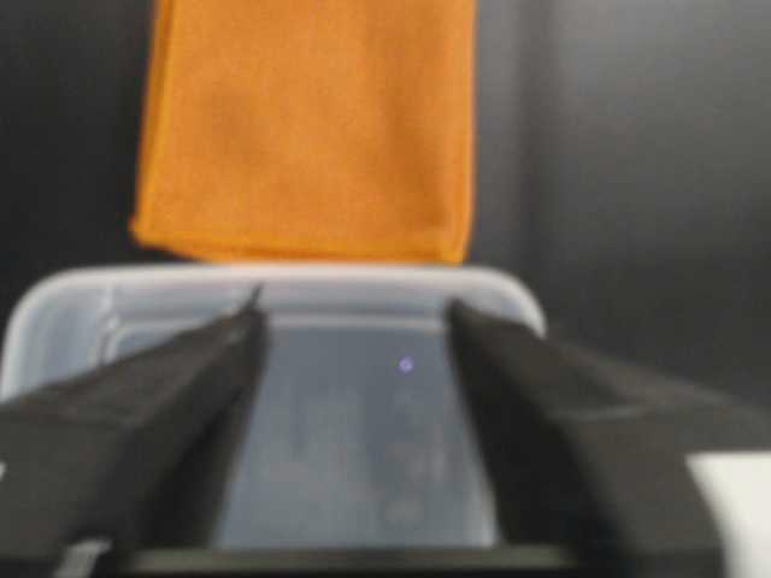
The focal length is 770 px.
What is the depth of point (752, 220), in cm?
36.7
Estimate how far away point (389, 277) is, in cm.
29.5
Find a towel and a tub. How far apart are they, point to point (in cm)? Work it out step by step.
Towel: at (309, 128), depth ≈ 36.3 cm
Tub: at (278, 289), depth ≈ 32.1 cm
Gap across the image ≈ 7.7 cm
Depth gap = 36.3 − 32.1 = 4.2 cm
Distance = √(gap across the image² + depth gap²) = √(7.7² + 4.2²) = 8.8 cm
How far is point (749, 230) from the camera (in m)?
0.37
